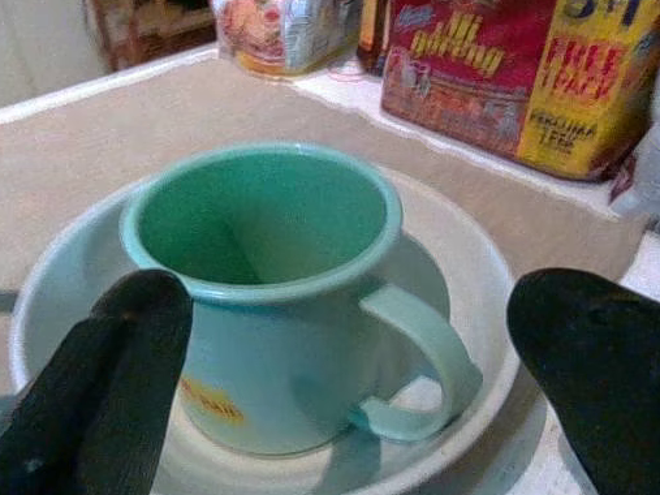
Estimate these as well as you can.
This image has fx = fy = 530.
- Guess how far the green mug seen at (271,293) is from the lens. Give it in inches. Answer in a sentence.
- Measured from the camera, the green mug seen at (271,293) is 5.0 in away.
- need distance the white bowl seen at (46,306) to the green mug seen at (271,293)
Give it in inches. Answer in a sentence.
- The actual distance between the white bowl seen at (46,306) and the green mug seen at (271,293) is close to 3.5 in.
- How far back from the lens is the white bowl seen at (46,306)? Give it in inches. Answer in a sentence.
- The camera's distance to the white bowl seen at (46,306) comes out to 6.6 in.
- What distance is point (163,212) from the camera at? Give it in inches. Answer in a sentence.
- The camera is separated from point (163,212) by 6.6 in.
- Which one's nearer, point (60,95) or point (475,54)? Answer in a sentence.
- Of point (60,95) and point (475,54), the shallower in depth is point (475,54).
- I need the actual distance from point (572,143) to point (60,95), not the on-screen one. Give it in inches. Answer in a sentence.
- Going straight from point (572,143) to point (60,95) covers 15.3 in.
